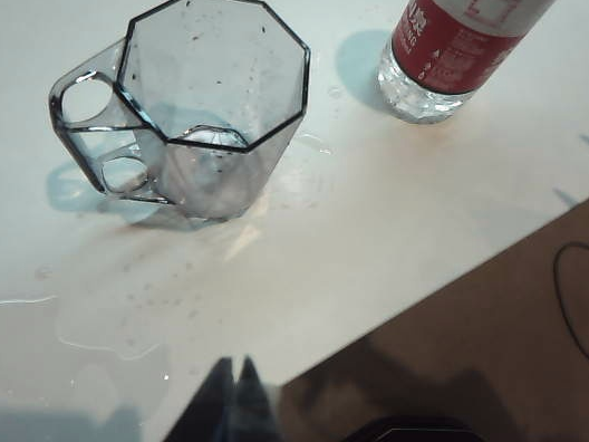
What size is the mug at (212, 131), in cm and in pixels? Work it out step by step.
Physical size ≈ 10.0 cm
Opposite edges: (128, 27), (260, 190)
Size in the image = √((260 − 128)² + (190 − 27)²) = 210 px
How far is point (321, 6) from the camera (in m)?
0.365
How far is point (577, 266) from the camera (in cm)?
31.0
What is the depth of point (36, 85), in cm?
30.5
